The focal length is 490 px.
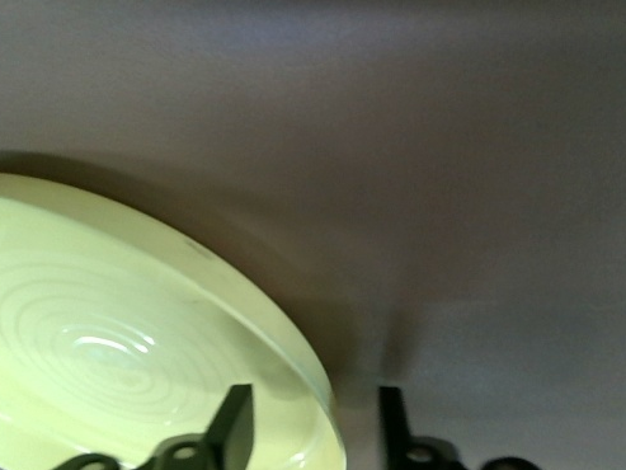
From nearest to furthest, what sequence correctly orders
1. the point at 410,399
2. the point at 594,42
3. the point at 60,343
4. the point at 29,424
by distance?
the point at 594,42, the point at 410,399, the point at 60,343, the point at 29,424

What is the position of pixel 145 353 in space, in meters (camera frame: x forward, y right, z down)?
(0.171, -0.057, 0.040)

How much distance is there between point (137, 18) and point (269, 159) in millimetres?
39

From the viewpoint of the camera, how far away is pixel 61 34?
10.9cm

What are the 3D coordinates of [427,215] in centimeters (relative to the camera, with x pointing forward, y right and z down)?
(11.4, 2.7, -0.5)

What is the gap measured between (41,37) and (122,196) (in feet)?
0.137

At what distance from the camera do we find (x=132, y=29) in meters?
0.103

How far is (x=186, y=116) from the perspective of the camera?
11.2 cm

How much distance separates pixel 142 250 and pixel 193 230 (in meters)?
0.022

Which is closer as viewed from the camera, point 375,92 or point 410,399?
point 375,92

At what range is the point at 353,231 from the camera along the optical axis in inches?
4.80

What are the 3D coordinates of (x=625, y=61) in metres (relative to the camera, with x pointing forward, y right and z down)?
(0.083, 0.056, -0.031)

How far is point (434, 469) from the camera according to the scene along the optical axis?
0.357 ft

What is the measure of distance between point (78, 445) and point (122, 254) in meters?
0.139

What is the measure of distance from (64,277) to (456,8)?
13.2cm

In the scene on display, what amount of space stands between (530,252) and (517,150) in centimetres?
2.7

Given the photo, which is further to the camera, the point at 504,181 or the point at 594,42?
the point at 504,181

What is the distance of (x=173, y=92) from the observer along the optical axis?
0.109 metres

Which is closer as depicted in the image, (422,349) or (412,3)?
(412,3)

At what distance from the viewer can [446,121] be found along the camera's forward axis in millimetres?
98

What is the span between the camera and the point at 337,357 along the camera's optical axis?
0.155 meters

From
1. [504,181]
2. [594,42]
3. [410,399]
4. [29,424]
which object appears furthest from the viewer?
[29,424]

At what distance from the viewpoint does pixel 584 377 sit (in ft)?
0.436
